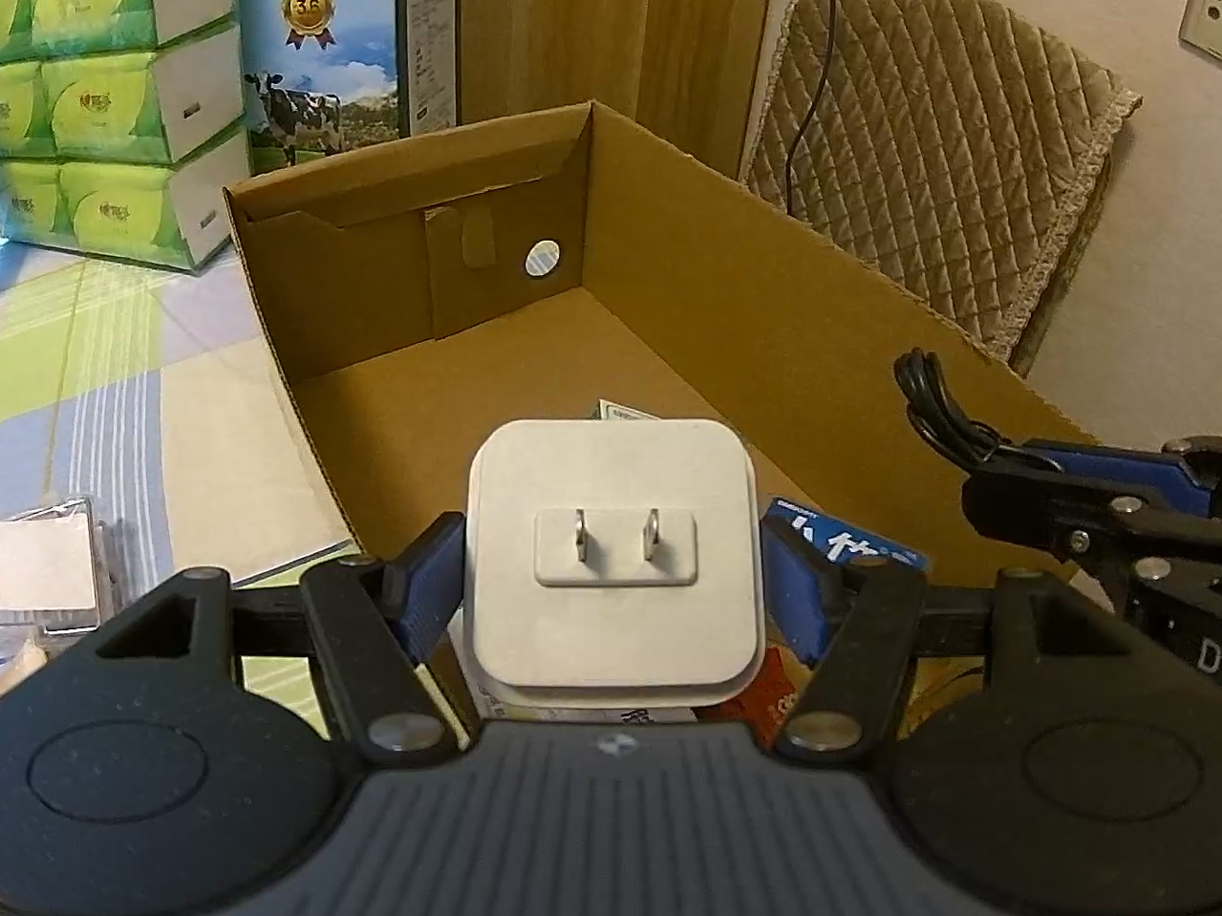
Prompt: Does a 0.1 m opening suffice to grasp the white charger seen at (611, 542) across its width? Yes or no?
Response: yes

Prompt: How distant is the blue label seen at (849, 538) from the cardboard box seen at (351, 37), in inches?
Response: 17.6 in

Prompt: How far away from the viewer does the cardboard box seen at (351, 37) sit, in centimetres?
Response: 44.6 cm

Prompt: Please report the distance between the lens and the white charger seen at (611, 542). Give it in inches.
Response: 5.1 in

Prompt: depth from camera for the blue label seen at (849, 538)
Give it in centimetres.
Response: 28.0 cm

